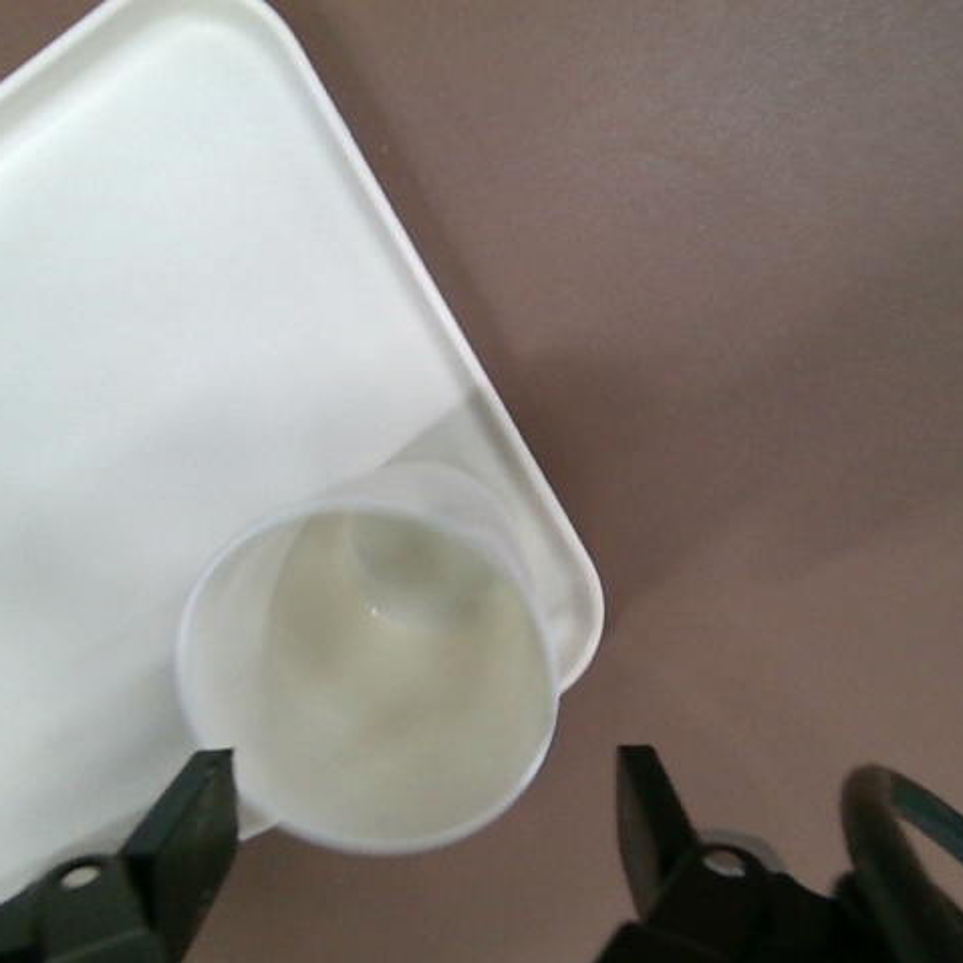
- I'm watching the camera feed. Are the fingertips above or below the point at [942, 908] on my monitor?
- Above.
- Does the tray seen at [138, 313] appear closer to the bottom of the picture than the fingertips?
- No.
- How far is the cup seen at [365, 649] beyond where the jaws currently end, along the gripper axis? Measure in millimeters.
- 63 mm.
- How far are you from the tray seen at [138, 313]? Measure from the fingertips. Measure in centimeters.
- 14.7 cm.
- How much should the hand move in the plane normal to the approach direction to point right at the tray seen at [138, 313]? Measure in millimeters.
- 83 mm to the left and 101 mm up.
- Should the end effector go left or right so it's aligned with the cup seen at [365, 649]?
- Left.
